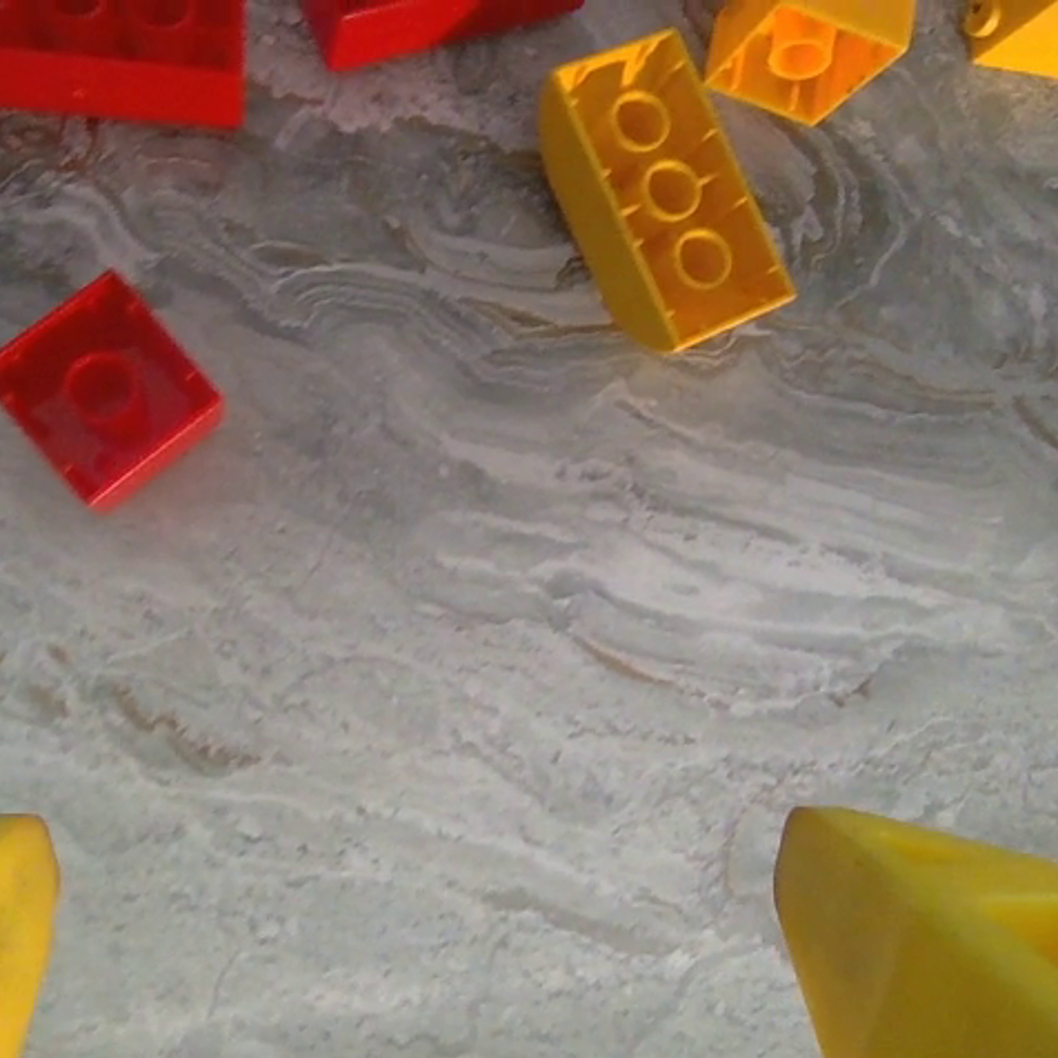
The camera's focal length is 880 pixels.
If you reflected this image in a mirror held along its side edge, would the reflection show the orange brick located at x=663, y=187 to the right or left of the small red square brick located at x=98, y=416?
left
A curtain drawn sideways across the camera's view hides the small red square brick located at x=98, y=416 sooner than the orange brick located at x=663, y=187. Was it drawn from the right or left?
left
